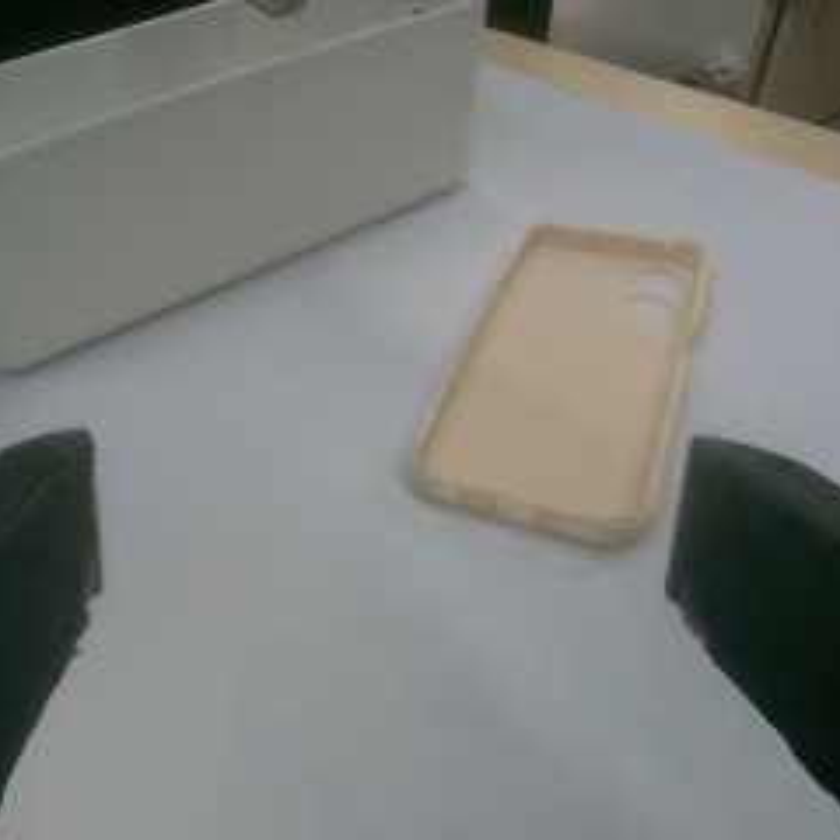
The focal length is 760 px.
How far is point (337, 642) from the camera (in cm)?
22.5
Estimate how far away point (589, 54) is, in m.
2.238
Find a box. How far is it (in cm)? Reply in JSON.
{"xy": [169, 166], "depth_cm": 30.4}
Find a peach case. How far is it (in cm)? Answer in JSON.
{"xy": [565, 376], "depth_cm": 29.3}
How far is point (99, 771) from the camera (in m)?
0.205
